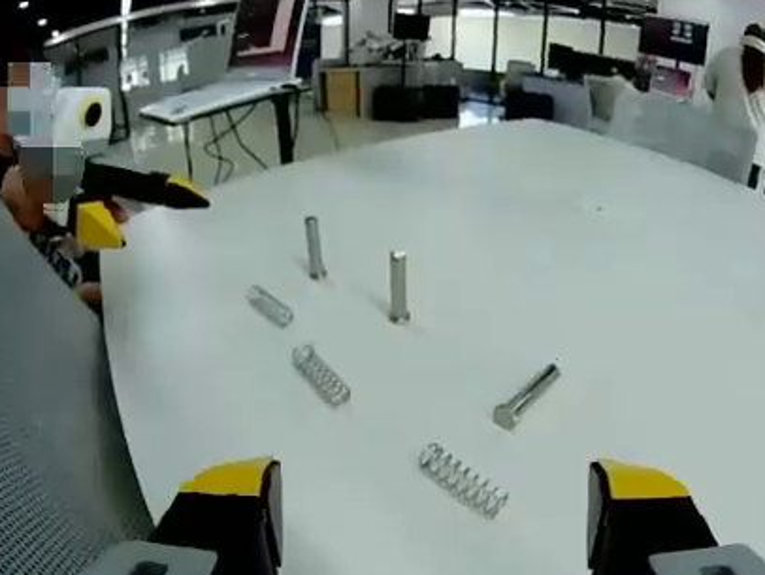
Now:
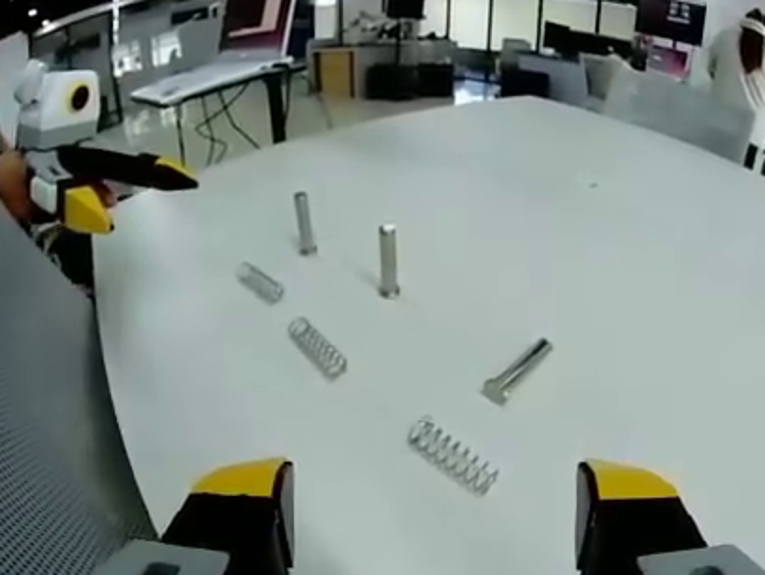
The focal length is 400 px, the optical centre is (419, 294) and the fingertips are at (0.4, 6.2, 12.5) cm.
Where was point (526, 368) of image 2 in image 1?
[535, 393]
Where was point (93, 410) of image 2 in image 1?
[101, 427]
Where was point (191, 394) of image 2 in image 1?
[199, 416]
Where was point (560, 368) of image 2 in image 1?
[568, 392]
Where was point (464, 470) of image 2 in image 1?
[474, 494]
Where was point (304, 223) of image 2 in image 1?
[314, 247]
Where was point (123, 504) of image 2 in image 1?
[130, 520]
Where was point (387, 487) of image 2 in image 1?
[396, 511]
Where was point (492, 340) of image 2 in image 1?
[500, 364]
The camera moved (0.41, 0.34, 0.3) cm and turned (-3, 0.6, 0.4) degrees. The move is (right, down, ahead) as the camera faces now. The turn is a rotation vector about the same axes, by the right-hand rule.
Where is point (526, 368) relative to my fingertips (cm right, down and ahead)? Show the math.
Same point in image 1: (535, 393)
Lens distortion: small
With the camera's turn undone = (535, 393) rotated by (3, -0.6, -0.4) degrees = (530, 370)
Shift in x = 530 - 526 = 4 px, too small to triangulate
Estimated depth ≈ 24.7 cm
Right of the camera ≈ 6.8 cm
Down from the camera ≈ 4.8 cm
Offset = (right, down, depth) - fingertips = (6.8, 4.8, 24.7) - (0.4, 6.2, 12.5) = (6.4, -1.4, 12.2) cm
Between the fingers? no
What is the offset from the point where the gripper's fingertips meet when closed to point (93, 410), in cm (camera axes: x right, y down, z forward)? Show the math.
Same point in image 1: (101, 427)
Lens distortion: too large to triangulate
Estimated depth ≈ 21.6 cm
Right of the camera ≈ -24.6 cm
Down from the camera ≈ 8.7 cm
Offset = (right, down, depth) - fingertips = (-24.6, 8.7, 21.6) - (0.4, 6.2, 12.5) = (-25.0, 2.5, 9.1) cm
Between the fingers? no
